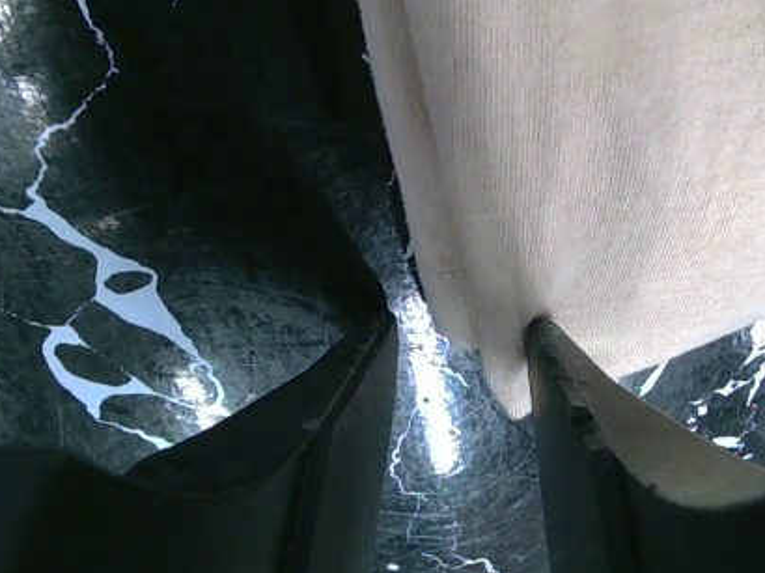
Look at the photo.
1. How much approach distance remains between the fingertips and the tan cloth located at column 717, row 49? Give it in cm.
approximately 2.2cm
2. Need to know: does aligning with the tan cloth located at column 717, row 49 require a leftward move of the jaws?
no
